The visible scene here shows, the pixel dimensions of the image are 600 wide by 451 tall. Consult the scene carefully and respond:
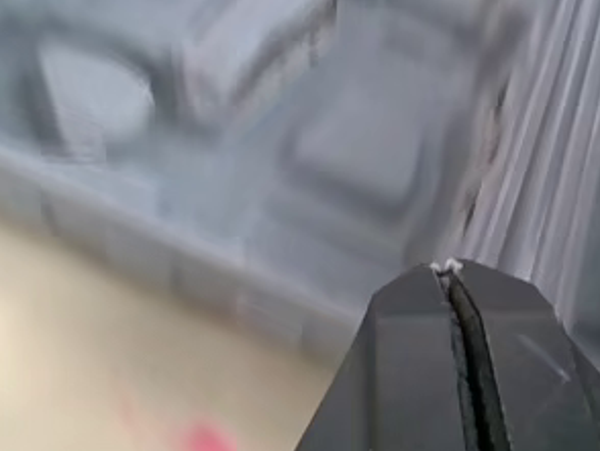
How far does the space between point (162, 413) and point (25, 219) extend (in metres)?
0.047

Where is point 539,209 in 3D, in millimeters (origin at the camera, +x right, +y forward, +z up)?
(47, 155, 3)

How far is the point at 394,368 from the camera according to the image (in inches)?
2.69

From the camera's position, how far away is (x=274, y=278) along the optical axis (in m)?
0.145

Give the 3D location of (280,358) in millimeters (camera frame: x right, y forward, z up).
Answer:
(-3, 150, -25)

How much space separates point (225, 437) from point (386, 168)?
0.068m

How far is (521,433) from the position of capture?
61 millimetres

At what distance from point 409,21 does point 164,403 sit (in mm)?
118

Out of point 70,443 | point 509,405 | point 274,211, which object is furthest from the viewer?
point 274,211

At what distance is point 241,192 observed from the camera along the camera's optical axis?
164 mm

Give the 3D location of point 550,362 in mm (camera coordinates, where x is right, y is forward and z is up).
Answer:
(22, 69, -12)

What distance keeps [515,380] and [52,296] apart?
0.104 m

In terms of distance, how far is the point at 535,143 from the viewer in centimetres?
17.0

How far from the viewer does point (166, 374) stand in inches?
5.69

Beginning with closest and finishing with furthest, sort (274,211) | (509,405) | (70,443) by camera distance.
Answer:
(509,405), (70,443), (274,211)

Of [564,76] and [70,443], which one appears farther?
[564,76]

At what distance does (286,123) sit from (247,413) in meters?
0.065

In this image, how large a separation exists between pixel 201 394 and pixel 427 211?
0.062 meters

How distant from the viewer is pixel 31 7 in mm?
179

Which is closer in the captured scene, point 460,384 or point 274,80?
point 460,384

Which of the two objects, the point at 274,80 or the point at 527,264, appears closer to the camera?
the point at 527,264

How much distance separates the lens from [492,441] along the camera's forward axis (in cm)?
6.2

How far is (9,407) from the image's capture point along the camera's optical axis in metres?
0.136
